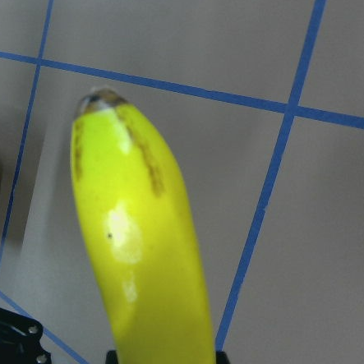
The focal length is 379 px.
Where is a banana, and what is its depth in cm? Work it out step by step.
Position in the image: (142, 242)
Opposite edges: (84, 243), (193, 219)
Size in the image = √((193 - 84)² + (243 - 219)²) = 112 px
Real size ≈ 3.9 cm
Depth = focal length · real size / size in the image = 379 · 3.9 / 112 = 13.2 cm
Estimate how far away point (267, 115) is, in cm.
39.5
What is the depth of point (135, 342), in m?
0.126
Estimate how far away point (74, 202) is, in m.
0.558
